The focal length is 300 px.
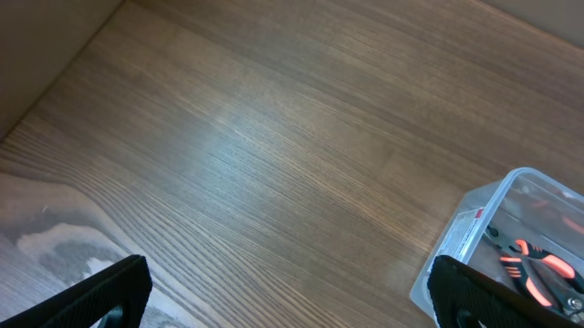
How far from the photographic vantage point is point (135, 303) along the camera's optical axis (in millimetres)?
87

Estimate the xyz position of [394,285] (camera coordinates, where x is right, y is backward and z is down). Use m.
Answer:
(0.125, -0.361, 0.148)

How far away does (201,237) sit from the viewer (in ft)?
1.24

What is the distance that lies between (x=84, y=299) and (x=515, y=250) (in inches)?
17.53

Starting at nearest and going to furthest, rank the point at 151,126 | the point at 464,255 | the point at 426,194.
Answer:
1. the point at 464,255
2. the point at 426,194
3. the point at 151,126

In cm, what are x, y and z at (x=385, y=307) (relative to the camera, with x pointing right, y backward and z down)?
(11.3, -35.6, 17.3)

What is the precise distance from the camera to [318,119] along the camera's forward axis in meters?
0.41

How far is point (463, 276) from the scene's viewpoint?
0.08m

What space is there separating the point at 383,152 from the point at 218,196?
0.23m

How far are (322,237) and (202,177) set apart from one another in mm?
177

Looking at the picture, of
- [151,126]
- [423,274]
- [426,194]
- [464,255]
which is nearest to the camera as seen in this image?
[464,255]

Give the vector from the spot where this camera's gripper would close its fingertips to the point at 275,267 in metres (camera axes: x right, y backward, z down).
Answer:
(-0.020, -0.273, 0.094)

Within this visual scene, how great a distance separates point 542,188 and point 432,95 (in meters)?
0.19

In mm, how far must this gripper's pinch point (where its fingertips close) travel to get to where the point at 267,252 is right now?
289

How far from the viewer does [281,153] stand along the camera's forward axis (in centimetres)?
40.2

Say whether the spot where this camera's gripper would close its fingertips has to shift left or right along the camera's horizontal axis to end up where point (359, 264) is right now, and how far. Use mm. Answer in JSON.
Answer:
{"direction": "right", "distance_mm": 84}

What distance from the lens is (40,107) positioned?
0.42 m

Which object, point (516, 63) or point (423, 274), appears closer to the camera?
point (423, 274)

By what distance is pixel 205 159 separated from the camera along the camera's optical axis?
40.1 centimetres

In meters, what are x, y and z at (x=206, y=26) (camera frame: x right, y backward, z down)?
(-0.131, -0.450, -0.211)

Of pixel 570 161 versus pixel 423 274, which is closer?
pixel 423 274

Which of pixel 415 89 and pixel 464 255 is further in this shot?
pixel 415 89

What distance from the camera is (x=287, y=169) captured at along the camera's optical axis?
397 millimetres

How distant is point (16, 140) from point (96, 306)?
487 millimetres

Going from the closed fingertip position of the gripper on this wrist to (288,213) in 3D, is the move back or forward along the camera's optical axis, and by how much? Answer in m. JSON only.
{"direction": "forward", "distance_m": 0.288}

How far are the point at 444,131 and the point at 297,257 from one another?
263mm

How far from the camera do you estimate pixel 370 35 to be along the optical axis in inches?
17.46
